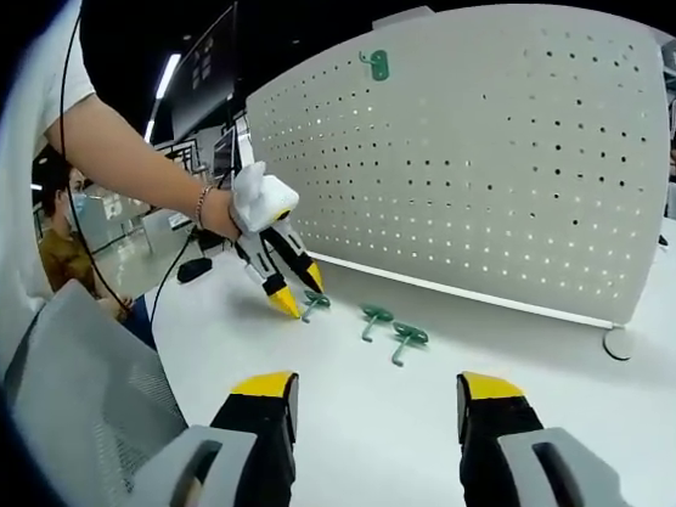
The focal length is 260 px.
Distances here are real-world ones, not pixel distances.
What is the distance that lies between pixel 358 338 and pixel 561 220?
268 millimetres

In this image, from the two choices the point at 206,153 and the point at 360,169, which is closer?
the point at 360,169

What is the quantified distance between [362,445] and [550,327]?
249mm

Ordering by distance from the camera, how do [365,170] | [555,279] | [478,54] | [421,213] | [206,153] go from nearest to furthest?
[478,54] → [555,279] → [421,213] → [365,170] → [206,153]

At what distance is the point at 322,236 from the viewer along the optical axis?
48.2cm

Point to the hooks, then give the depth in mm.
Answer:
(375, 317), 309 mm

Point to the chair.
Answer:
[73, 407]

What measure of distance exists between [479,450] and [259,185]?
1.003 ft

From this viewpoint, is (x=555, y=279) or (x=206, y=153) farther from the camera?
(x=206, y=153)

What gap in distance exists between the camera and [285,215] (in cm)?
32.9

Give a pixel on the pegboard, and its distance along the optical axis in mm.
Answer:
[493,163], 227 mm

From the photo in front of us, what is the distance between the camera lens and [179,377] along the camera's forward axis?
260 millimetres

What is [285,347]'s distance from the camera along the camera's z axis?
298 millimetres

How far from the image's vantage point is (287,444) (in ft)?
0.237

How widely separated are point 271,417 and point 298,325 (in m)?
0.266

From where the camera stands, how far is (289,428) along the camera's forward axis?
7.9 centimetres

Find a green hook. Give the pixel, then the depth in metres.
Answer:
(375, 66), 0.270 metres

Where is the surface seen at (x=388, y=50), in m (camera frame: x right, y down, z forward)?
(0.053, -0.258, 0.246)

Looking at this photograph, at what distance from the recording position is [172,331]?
14.12 inches

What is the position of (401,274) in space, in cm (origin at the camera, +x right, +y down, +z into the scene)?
(9.7, 3.2, 38.4)

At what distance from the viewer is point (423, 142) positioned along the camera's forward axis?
276 mm
